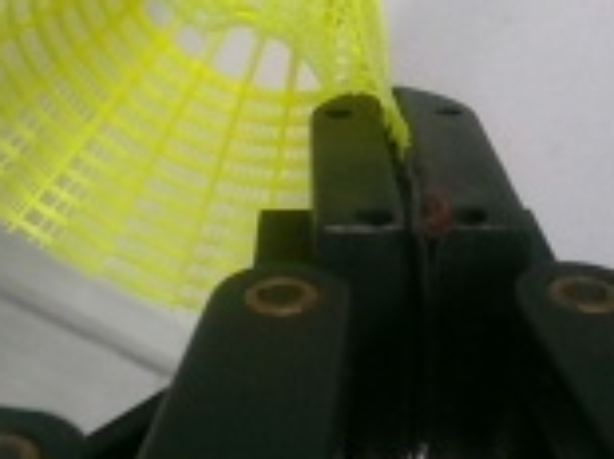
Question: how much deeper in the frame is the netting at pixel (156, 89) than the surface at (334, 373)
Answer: 10.8 cm

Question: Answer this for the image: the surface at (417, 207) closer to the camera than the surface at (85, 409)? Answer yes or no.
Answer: Yes

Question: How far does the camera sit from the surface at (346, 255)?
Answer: 9.0 cm

